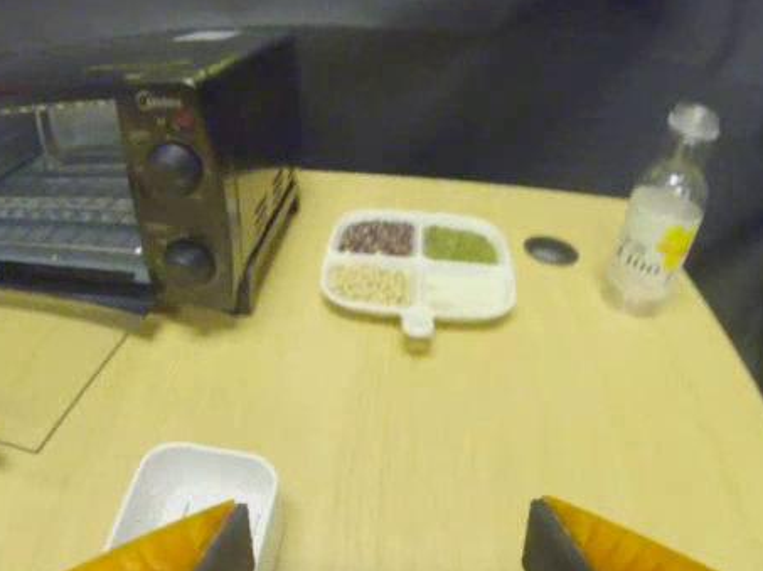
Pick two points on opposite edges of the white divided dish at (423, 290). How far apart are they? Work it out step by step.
True size: about 16.0 cm
Edge pixels: (321, 268), (514, 280)
Size in pixels = sqrt((514 - 321)^2 + (280 - 268)^2) = 193 px
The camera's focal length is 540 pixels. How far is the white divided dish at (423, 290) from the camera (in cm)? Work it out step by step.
Distance = focal length * true size / size in pixels = 540 * 16.0 / 193 = 44.8 cm
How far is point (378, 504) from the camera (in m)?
0.28
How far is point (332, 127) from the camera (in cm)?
65.9
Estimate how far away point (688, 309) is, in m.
0.46
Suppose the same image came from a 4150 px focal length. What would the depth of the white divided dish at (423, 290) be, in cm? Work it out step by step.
Distance = focal length * true size / size in pixels = 4150 * 16.0 / 193 = 344.0 cm
